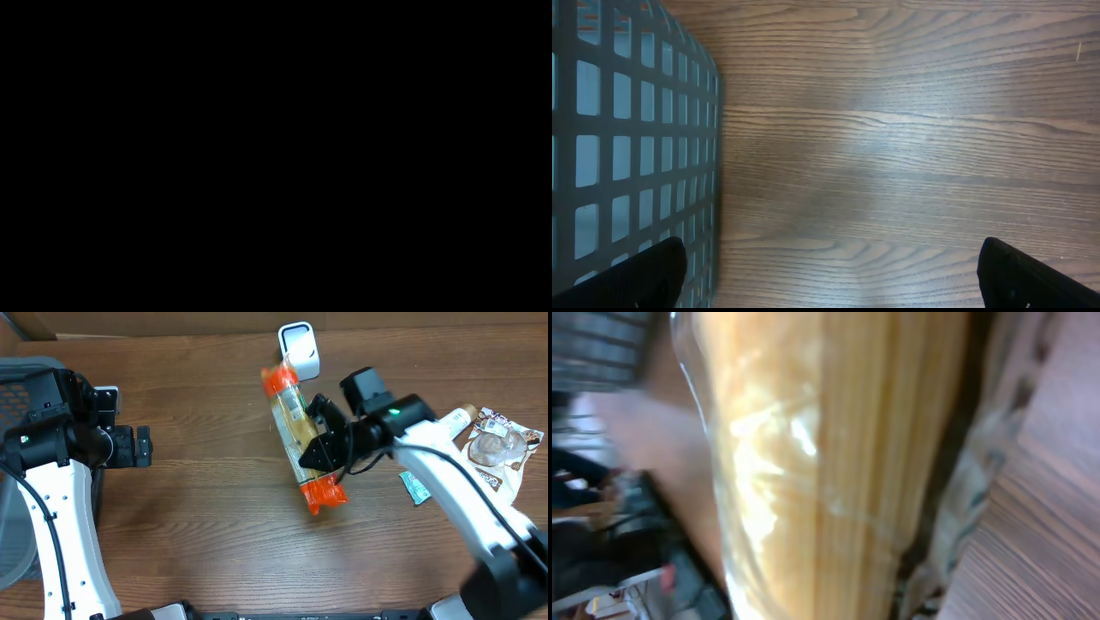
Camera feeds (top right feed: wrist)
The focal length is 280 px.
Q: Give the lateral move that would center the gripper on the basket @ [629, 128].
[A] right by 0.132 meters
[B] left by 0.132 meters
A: [B] left by 0.132 meters
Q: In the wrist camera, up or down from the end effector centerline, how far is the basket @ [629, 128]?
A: Up by 0.007 meters.
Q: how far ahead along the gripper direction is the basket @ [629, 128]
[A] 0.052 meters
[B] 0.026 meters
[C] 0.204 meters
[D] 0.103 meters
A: [D] 0.103 meters
